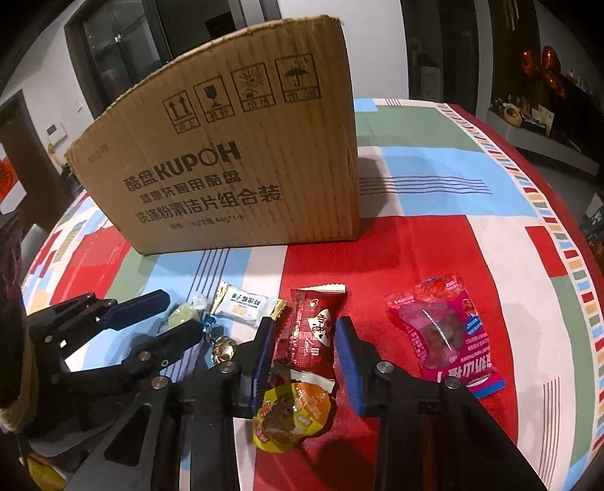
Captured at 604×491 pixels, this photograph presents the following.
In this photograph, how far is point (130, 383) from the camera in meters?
0.075

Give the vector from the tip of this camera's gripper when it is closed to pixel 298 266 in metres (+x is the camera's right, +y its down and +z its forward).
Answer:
(-0.006, -0.032, 0.039)

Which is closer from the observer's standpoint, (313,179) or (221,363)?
(221,363)

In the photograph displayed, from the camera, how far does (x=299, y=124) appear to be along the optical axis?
3.94 inches

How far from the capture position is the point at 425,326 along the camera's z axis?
0.360 ft

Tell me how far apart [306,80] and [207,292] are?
157mm

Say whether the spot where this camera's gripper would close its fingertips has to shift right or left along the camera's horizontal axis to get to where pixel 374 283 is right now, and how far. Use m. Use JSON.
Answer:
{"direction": "right", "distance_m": 0.044}

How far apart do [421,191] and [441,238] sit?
62mm

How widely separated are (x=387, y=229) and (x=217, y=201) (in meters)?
0.129

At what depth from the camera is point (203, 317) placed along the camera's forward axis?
15.4cm

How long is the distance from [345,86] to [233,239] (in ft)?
0.455

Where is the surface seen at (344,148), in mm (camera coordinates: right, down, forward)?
(20, -58, 110)

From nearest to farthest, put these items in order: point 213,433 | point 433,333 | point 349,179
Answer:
point 213,433 → point 433,333 → point 349,179

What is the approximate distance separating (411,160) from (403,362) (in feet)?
0.724

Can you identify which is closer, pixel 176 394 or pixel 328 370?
pixel 176 394

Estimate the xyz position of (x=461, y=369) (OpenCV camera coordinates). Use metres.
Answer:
(0.075, 0.053, 0.085)

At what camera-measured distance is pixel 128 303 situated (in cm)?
12.7

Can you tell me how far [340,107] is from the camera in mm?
92

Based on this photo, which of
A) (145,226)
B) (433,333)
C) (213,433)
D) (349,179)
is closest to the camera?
(213,433)

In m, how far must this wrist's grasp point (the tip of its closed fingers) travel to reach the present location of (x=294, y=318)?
0.008

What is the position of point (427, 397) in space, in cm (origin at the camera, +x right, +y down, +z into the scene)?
(4.1, 4.7, 6.1)

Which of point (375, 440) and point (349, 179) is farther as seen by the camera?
point (349, 179)

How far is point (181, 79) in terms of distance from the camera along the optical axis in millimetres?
76

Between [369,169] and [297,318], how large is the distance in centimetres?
18.4

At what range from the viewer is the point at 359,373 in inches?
2.91

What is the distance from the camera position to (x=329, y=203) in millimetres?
143

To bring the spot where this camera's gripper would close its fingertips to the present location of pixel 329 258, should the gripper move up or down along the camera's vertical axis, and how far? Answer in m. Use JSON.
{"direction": "up", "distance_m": 0.038}
